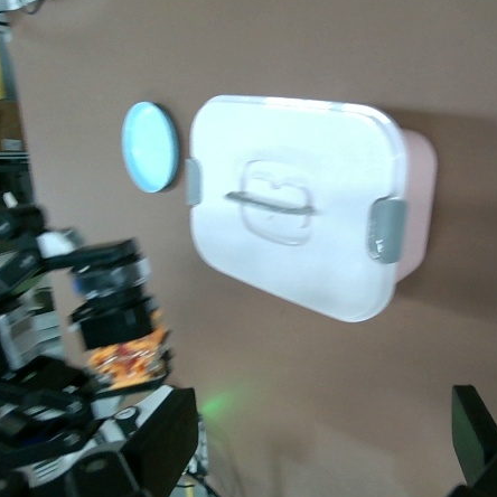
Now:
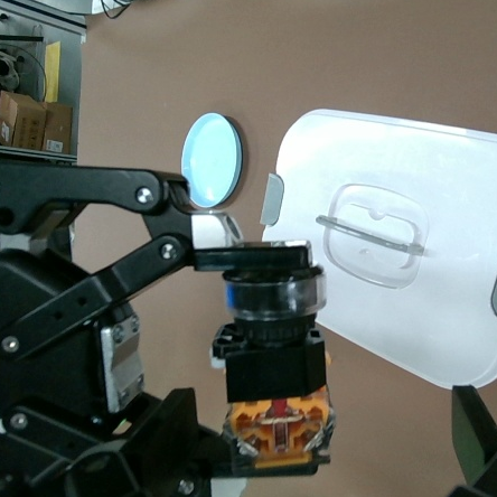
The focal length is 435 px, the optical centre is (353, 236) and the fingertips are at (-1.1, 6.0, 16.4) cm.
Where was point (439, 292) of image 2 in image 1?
[330, 244]
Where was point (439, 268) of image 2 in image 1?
[328, 224]
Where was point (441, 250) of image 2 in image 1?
[327, 208]
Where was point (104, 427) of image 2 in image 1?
[16, 378]
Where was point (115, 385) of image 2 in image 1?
[16, 351]
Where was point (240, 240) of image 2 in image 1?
[80, 246]
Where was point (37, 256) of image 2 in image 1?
out of view
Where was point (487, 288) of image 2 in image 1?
[363, 236]
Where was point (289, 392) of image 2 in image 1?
[126, 338]
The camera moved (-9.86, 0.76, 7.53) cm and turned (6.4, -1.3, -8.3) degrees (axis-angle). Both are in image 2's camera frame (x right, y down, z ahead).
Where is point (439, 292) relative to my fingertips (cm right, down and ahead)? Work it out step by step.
In image 1: (330, 244)
Lens distortion: small
Corrected for the turn = (330, 244) rotated by (-6.4, 1.3, 8.3) degrees = (335, 290)
Shift in x = 335 - 439 = -104 px
Pixels from centre = 335 - 353 = -18 px
Depth = (focal length * move right - pixels from centre * move ahead) / shift = (435 * (-9.86) - (-18) * 7.53) / (-104) = (-4289.1 - (-135.54)) / (-104) = -4153.56 / (-104) = 39.9 cm
Right of the camera = (x - centre x) * depth / focal length = (439 - 353) * 39.9 / 435 = 7.9 cm
Down from the camera = (y - centre y) * depth / focal length = (292 - 236) * 39.9 / 435 = 5.1 cm
Offset = (right, down, depth) - fingertips = (7.9, 5.1, 39.9) - (-1.1, 6.0, 16.4) = (9.0, -0.9, 23.5) cm
Between the fingers? no
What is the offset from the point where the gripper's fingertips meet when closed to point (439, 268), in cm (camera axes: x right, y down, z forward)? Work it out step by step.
In image 1: (328, 224)
Lens distortion: small
Corrected for the turn = (328, 224) rotated by (-6.4, 1.3, 8.3) degrees = (336, 270)
Shift in x = 336 - 439 = -103 px
Pixels from centre = 336 - 353 = -17 px
Depth = (focal length * move right - pixels from centre * move ahead) / shift = (435 * (-9.86) - (-17) * 7.53) / (-103) = (-4289.1 - (-128.01)) / (-103) = -4161.09 / (-103) = 40.4 cm
Right of the camera = (x - centre x) * depth / focal length = (439 - 353) * 40.4 / 435 = 8.0 cm
Down from the camera = (y - centre y) * depth / focal length = (268 - 236) * 40.4 / 435 = 3.0 cm
Offset = (right, down, depth) - fingertips = (8.0, 3.0, 40.4) - (-1.1, 6.0, 16.4) = (9.1, -3.0, 24.0) cm
Between the fingers? no
